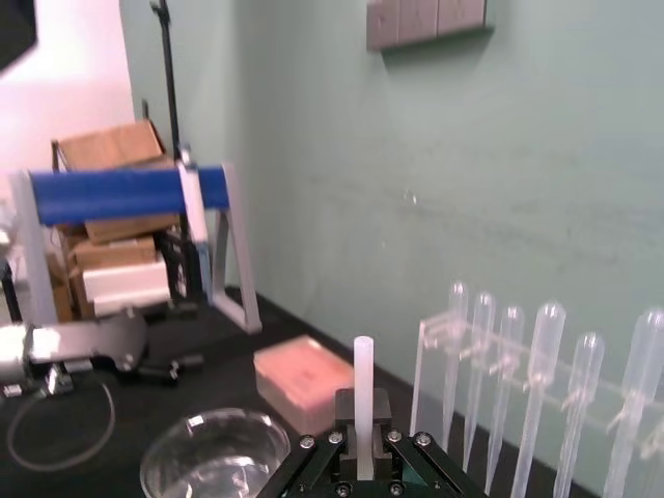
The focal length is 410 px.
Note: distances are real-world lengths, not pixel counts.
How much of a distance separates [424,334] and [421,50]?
629 mm

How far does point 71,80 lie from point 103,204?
212.0 cm

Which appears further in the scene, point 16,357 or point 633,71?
point 633,71

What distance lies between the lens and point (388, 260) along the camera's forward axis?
3.017 ft

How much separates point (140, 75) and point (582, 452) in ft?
8.04

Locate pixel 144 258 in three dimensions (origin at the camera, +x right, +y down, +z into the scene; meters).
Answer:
(-0.806, 0.014, 1.714)

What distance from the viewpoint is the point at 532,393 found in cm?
25.0

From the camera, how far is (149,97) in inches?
82.79

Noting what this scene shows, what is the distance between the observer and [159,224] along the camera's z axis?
1.84m

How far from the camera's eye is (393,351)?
37.94 inches

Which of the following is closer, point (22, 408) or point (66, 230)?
point (22, 408)

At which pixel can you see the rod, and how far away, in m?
(363, 379), 0.151 m

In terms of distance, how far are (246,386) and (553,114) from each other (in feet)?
1.91

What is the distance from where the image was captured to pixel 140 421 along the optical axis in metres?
0.47

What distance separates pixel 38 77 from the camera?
81.68 inches

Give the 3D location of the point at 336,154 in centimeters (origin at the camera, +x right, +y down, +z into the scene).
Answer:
(0.1, -24.7, 99.4)

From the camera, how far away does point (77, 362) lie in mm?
373

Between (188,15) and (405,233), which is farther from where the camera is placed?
(188,15)
